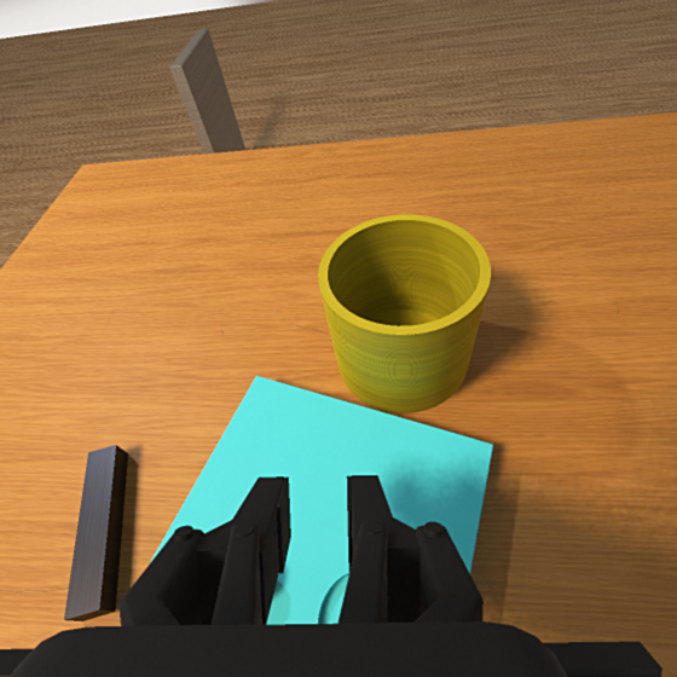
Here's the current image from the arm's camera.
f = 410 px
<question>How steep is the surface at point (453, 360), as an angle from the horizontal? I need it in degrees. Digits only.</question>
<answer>89</answer>
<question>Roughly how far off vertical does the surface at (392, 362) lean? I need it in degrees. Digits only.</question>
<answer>0</answer>
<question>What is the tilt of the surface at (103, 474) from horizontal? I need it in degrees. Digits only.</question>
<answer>0</answer>
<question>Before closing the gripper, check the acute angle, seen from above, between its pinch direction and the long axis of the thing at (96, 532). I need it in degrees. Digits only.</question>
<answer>77</answer>
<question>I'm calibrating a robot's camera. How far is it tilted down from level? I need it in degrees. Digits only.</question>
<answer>52</answer>
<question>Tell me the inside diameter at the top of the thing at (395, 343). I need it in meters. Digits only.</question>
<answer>0.075</answer>
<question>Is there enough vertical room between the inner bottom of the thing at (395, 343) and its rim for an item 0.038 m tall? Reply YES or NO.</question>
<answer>YES</answer>
